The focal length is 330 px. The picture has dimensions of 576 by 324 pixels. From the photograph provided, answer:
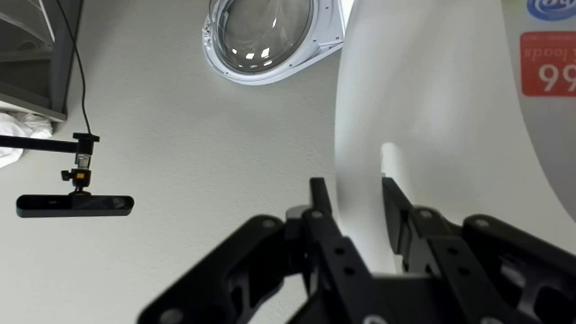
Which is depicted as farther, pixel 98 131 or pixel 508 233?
pixel 98 131

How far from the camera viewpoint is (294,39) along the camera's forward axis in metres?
1.126

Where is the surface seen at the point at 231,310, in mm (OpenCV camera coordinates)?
(-15, 38, 84)

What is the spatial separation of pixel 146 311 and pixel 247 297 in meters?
0.034

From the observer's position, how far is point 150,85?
1380 millimetres

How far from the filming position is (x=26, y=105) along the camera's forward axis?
128.0cm

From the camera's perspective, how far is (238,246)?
10.7 cm

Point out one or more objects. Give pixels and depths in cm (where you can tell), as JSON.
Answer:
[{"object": "handle", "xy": [360, 157]}, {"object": "wall", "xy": [180, 251], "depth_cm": 122.6}]

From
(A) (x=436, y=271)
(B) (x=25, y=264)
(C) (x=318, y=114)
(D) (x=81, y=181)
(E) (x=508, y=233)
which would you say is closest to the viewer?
(A) (x=436, y=271)

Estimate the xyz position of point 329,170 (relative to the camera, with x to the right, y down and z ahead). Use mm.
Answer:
(134, 26, 1126)

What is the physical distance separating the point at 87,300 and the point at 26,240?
0.435 metres

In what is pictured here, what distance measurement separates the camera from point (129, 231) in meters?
1.300

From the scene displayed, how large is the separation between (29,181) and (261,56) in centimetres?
120.7

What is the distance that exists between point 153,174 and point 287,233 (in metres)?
1.308

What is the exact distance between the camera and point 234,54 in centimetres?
122.9

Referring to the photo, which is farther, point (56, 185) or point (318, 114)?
point (56, 185)

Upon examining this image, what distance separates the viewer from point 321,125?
1.157 metres

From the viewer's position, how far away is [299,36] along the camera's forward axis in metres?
1.118
